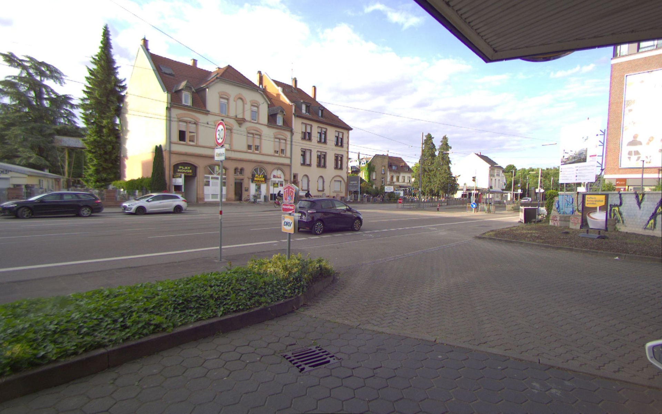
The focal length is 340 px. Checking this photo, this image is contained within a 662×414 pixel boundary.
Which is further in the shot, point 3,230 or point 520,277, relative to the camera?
point 3,230

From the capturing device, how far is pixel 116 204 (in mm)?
26802

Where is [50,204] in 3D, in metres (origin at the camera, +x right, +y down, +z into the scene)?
(-16.66, -0.30, 19.99)

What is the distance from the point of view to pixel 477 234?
46.3ft

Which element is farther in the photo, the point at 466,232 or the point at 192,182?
the point at 192,182

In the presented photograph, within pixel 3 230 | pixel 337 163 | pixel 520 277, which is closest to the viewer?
pixel 520 277

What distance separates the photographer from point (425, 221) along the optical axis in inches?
852

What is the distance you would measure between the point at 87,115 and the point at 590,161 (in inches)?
1825

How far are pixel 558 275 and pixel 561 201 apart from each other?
48.6 feet

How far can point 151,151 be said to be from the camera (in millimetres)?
34153

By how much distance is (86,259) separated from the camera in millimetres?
8272

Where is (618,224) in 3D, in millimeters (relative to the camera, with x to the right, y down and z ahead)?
(13456, 686, 16046)

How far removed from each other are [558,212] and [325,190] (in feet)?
114

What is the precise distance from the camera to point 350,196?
6038 centimetres

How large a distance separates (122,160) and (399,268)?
4148cm

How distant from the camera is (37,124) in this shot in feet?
201

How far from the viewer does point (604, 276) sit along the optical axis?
671 cm

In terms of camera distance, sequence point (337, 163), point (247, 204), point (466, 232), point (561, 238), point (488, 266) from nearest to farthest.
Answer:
point (488, 266) → point (561, 238) → point (466, 232) → point (247, 204) → point (337, 163)

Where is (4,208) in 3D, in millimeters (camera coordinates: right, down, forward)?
(-17886, -36, 18473)

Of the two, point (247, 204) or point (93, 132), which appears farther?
point (93, 132)

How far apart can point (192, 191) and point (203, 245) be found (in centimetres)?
2748

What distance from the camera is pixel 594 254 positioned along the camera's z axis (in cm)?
902

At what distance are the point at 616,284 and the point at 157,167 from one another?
111 feet
